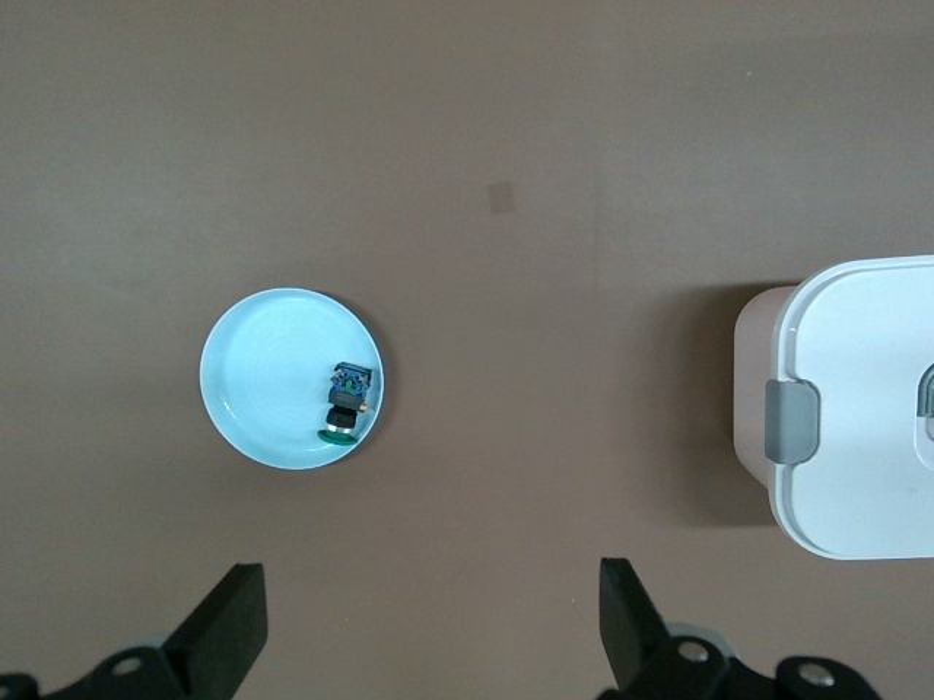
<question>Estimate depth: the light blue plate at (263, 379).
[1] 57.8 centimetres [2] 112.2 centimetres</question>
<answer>1</answer>
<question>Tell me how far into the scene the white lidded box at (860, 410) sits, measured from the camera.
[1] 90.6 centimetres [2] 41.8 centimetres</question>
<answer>2</answer>
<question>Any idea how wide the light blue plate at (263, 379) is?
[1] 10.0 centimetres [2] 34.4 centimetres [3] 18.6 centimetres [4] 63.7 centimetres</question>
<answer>3</answer>
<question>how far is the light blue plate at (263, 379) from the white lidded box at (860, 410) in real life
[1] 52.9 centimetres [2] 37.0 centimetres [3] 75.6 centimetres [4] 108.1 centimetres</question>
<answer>1</answer>
